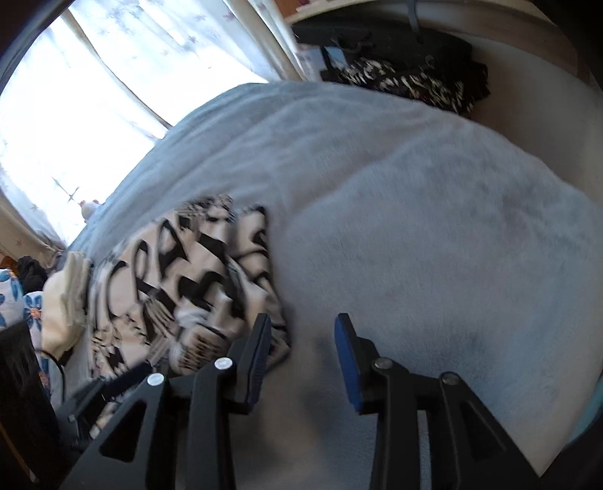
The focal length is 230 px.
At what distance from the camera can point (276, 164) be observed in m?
0.327

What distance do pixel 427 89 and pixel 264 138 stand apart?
1.591 ft

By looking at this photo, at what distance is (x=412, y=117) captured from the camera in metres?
0.275

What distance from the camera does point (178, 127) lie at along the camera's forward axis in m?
0.804

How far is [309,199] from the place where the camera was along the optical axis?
10.20 inches

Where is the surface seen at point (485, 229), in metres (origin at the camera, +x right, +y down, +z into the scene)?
(0.162, -0.027, 0.154)

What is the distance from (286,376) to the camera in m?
0.162

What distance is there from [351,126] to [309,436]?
38.8 centimetres

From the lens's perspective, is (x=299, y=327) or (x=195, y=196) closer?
(x=299, y=327)

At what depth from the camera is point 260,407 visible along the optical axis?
0.506 ft

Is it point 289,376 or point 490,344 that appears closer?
point 490,344

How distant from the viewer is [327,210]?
0.785 ft

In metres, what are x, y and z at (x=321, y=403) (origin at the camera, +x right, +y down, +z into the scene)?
(0.014, 0.102, 0.140)

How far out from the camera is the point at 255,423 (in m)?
0.147

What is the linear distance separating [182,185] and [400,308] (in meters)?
0.472

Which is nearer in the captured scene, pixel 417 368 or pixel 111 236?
pixel 417 368

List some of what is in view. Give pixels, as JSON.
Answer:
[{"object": "garment", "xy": [181, 279]}, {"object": "cream cloth", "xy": [60, 302]}]

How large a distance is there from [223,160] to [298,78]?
0.880 m
